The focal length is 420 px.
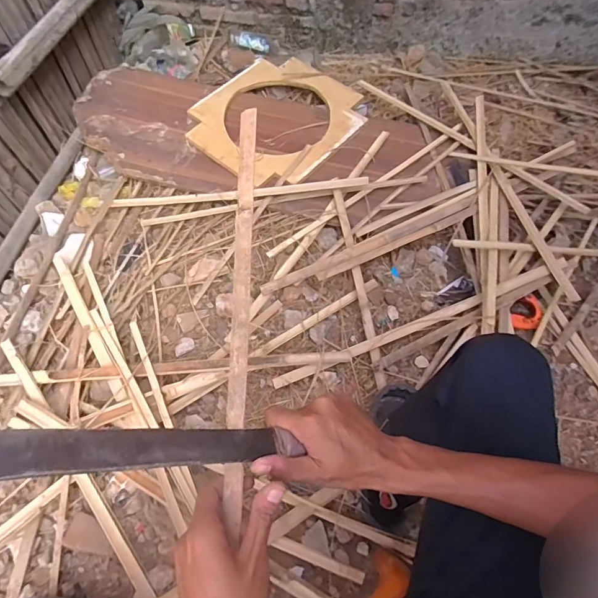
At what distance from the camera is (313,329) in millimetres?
1030

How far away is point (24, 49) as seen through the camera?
100.4 cm

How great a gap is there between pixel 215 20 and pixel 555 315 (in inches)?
56.97

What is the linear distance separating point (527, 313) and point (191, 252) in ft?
2.880

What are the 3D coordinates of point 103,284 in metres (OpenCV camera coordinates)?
(-0.488, -0.037, 1.028)

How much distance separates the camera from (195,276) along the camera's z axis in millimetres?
1046

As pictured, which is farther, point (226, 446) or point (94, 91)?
point (94, 91)

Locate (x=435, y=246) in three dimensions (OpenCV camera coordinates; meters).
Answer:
(0.366, -0.142, 1.136)

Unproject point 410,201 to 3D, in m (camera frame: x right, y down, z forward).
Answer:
(0.300, -0.261, 1.128)

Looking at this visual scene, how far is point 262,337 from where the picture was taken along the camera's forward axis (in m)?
1.019

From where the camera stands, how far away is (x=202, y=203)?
1159 mm

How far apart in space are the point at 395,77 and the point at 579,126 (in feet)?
1.913

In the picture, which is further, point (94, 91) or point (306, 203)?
point (94, 91)

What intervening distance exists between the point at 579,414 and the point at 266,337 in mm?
723

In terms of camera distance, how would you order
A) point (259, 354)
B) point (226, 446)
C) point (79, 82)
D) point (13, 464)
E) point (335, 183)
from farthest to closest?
point (79, 82) → point (335, 183) → point (259, 354) → point (226, 446) → point (13, 464)

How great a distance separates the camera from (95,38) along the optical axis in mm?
1334

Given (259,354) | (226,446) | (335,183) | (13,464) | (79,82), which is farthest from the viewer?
(79,82)

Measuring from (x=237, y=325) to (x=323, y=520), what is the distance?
597 mm

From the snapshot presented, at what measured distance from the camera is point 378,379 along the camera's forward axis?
97.2 cm

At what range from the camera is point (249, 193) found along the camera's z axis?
1.521 ft

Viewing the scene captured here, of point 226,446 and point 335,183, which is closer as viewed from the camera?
point 226,446

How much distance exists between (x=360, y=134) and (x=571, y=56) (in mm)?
857

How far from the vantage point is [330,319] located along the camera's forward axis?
105.9 cm
